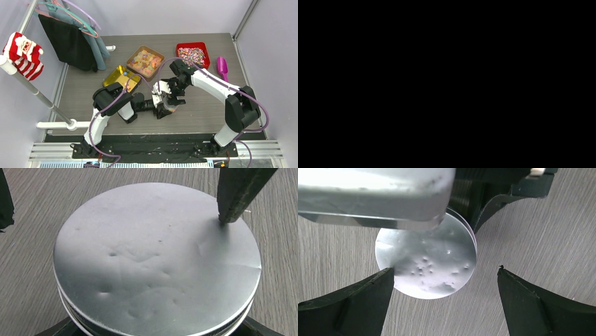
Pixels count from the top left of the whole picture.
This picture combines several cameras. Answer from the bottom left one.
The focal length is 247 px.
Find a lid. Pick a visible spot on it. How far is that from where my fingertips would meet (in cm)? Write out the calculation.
Where the fingertips would meet: pixel (162, 314), depth ≈ 14.9 cm
Lid: pixel (155, 264), depth ≈ 9.1 cm
Ahead = object depth - fingertip depth = 9.1 - 14.9 = -5.8 cm
Right of the fingertips ≈ -0.1 cm
Down from the fingertips ≈ -2.6 cm
Distance = sqrt(ahead^2 + right^2 + down^2) = sqrt((-5.8)^2 + (-0.1)^2 + (-2.6)^2) = 6.4 cm
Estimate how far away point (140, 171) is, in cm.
24.2
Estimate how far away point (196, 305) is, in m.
0.08
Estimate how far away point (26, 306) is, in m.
0.16
